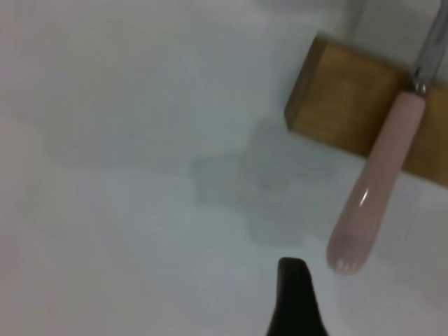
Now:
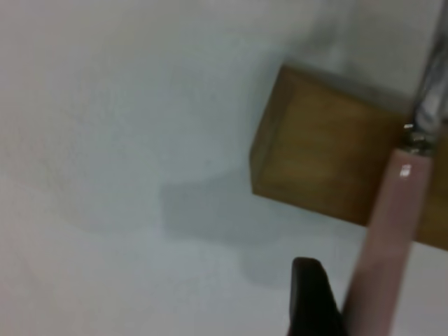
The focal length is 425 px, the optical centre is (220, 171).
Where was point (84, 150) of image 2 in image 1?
[146, 113]
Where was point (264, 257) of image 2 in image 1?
[288, 211]
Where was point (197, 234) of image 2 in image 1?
[233, 189]
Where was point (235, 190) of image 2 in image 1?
[266, 152]
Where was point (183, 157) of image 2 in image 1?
[225, 122]
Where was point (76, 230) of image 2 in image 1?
[134, 182]
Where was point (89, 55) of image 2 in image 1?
[157, 36]
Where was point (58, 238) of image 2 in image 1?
[118, 188]
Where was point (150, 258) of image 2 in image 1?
[192, 209]
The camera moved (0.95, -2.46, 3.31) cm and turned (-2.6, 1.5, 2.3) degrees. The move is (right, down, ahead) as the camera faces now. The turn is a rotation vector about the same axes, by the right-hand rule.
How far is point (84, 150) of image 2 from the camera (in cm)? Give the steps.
In image 1: (146, 113)
Lens distortion: small
With the camera's turn undone = (146, 113) rotated by (2.6, -1.5, -2.3) degrees = (131, 96)
Disparity in y = 96 - 150 = -54 px
Pixels from centre = 96 - 171 = -75 px
Depth = (focal length * move down - pixels from centre * move ahead) / disparity = (425 * (-2.46) - (-75) * 3.31) / (-54) = (-1045.5 - (-248.25)) / (-54) = -797.25 / (-54) = 14.8 cm
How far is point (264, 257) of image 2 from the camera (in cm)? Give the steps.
In image 1: (288, 211)
Lens distortion: small
With the camera's turn undone = (288, 211) rotated by (2.6, -1.5, -2.3) degrees = (278, 189)
Disparity in y = 189 - 257 = -68 px
Pixels from centre = 189 - 171 = 18 px
Depth = (focal length * move down - pixels from centre * move ahead) / disparity = (425 * (-2.46) - 18 * 3.31) / (-68) = (-1045.5 - 59.58) / (-68) = -1105.08 / (-68) = 16.3 cm
